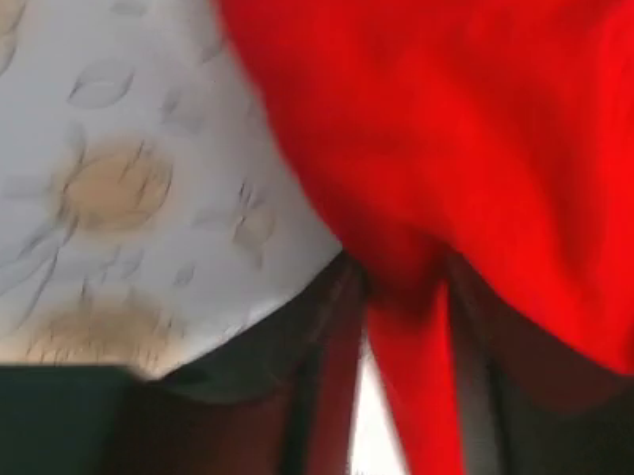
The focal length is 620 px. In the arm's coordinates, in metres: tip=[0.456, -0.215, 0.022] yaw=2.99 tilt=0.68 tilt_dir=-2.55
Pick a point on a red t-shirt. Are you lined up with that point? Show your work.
Red t-shirt: pixel (546, 121)
Going straight down, the gripper lands at: (400, 264)
Gap right in the picture ≈ 0.039 m
Gap up in the picture ≈ 0.030 m
Picture right, in the arm's axes = (cos(yaw), sin(yaw)) = (cos(2.99), sin(2.99)) = (-0.989, 0.151)
Picture up, in the arm's axes = (-sin(yaw), cos(yaw)) = (-0.151, -0.989)
Move = gap right × picture right + gap up × picture up = 0.039 × (-0.989, 0.151) + 0.030 × (-0.151, -0.989) = (-0.043, -0.024) m
Goal = tip + move = (0.456, -0.215) + (-0.043, -0.024) = (0.413, -0.239) m
Length of the move = √((-0.043)² + (-0.024)²) = 0.049 m
Lined up (within 0.02 m)? 0.049 ≥ 0.02, so no
